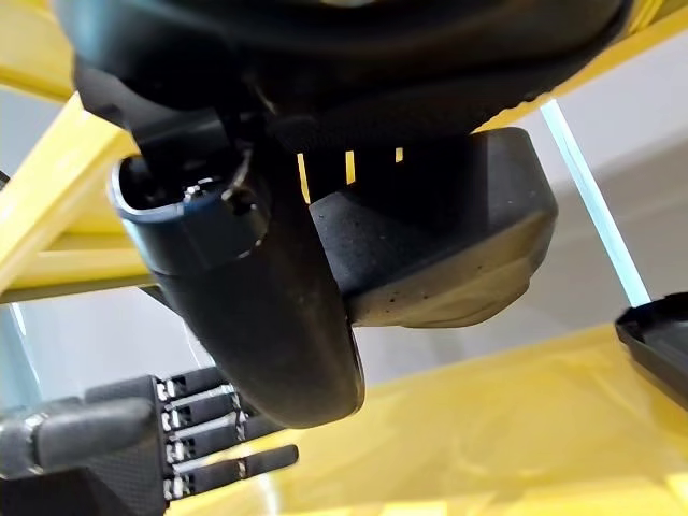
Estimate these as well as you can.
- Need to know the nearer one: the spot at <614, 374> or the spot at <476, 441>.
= spot at <614, 374>
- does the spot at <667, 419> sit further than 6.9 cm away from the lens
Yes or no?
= Yes.
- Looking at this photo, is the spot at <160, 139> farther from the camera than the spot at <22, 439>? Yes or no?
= No.
